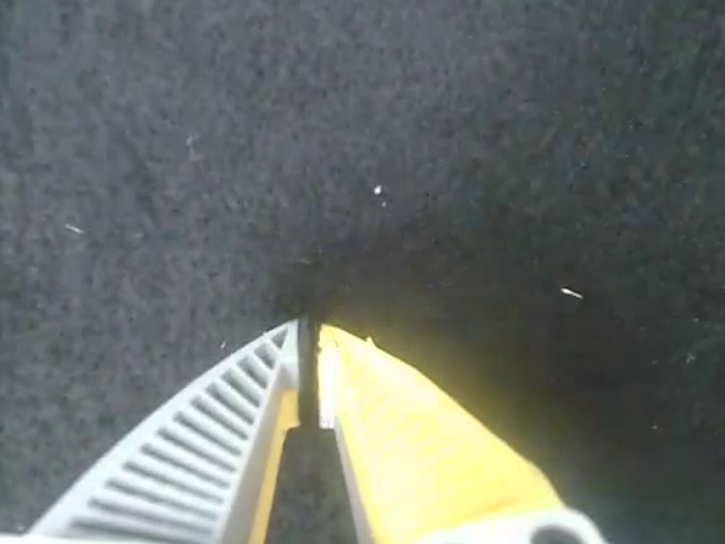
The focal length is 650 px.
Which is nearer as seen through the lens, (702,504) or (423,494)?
(423,494)

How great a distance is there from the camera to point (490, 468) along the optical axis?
89 mm

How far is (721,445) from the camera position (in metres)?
0.135

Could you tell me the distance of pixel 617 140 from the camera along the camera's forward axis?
0.119 meters

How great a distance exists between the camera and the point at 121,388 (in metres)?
0.132

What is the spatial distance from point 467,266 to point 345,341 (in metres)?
0.027

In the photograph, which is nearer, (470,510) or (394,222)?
(470,510)

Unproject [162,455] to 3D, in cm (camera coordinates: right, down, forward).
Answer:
(-2.8, 2.5, 9.2)

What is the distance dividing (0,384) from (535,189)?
110 mm

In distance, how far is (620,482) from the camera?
5.39 inches

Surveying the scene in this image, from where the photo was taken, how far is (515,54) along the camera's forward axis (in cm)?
11.4

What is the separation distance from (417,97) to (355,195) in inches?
0.83

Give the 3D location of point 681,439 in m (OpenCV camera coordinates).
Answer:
(0.065, 0.034, 0.134)

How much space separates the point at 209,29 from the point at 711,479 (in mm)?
132

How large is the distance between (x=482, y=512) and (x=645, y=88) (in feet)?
0.261

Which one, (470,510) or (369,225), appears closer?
(470,510)

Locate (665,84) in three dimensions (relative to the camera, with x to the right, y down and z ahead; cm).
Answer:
(5.4, -3.4, 11.6)

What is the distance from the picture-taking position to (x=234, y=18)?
0.112m

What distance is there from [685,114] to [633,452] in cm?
6.8

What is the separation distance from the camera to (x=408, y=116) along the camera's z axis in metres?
0.117

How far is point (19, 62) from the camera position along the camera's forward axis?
0.114 m
